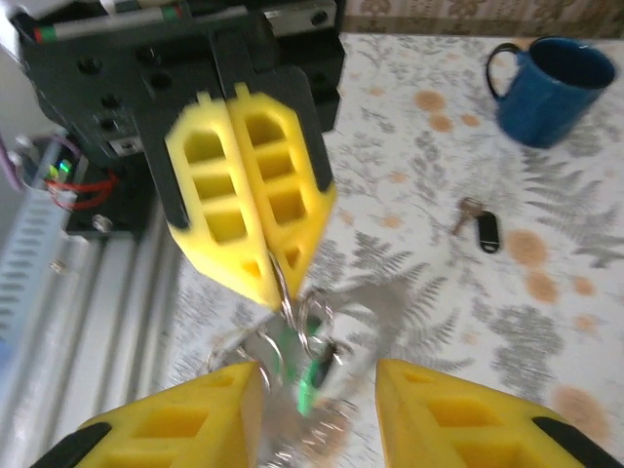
If I pad the canvas so the blue mug ends up centred, which side needs the extra padding, right or left?
1. left
2. right
-> 2
If the gripper pushed the blue mug sideways away from itself, which way would the blue mug slide, right or left, from the camera's view?
1. left
2. right
-> 2
